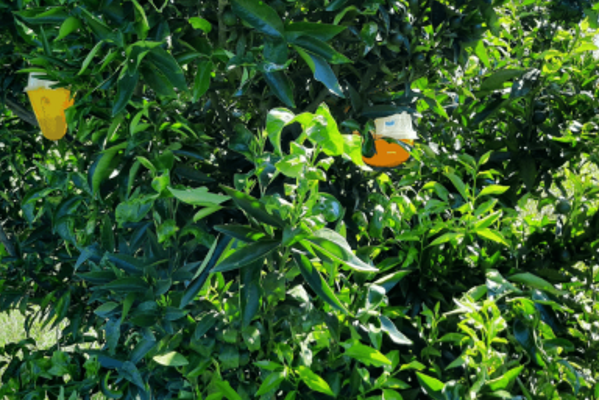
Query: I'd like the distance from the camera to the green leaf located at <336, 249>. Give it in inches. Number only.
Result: 52.9
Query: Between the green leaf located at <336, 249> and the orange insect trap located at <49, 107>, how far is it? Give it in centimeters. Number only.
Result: 93.4
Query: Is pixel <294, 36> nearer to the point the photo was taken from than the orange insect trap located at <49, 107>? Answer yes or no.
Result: yes
